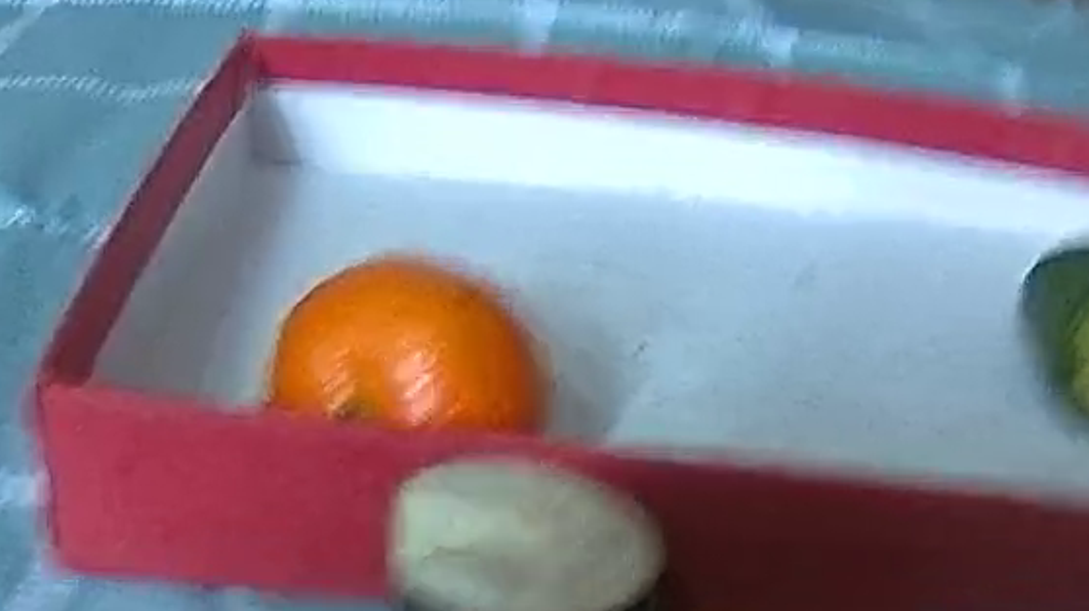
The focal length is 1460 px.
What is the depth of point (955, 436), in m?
0.273
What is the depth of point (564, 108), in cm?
35.2
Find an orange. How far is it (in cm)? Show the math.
Location: (416, 346)
Opposite edges: (284, 325), (537, 361)
Size in the image = √((537 − 284)² + (361 − 325)²) = 256 px
True size ≈ 3.7 cm
Depth = focal length × true size / size in the image = 1460 × 3.7 / 256 = 21.1 cm
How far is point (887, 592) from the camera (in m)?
0.209
